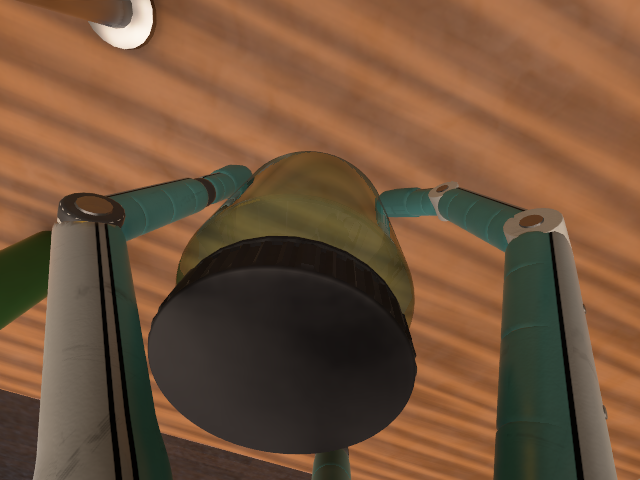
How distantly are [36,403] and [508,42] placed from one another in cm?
290.4

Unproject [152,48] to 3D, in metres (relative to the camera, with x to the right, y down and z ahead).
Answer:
(-0.149, -0.170, 0.262)

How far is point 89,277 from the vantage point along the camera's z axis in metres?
0.062

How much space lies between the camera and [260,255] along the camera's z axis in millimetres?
76

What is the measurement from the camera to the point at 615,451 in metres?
0.491

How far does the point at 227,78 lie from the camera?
0.270 metres

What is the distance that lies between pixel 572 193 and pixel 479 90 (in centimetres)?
14.9

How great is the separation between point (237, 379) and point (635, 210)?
1.378 feet

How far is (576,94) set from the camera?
26.2cm

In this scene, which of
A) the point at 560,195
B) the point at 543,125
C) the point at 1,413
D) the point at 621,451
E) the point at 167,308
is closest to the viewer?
the point at 167,308

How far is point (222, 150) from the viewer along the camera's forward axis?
11.80 inches

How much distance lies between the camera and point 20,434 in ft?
6.933

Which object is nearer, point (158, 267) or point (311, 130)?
point (311, 130)

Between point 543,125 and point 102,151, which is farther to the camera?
point 102,151

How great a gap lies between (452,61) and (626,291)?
34.3cm

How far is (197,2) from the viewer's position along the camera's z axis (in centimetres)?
24.6

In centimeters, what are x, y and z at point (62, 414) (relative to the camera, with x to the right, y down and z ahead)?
(-3.9, 2.6, 4.4)

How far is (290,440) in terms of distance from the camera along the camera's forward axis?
0.104m

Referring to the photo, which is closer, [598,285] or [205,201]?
[205,201]

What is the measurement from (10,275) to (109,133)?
16.6 centimetres

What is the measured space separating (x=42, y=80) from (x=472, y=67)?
0.394 m

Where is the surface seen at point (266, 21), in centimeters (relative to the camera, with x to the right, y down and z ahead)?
(-4.5, -18.4, 24.9)

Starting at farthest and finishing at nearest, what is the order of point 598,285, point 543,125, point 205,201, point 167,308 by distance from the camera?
point 598,285
point 543,125
point 205,201
point 167,308
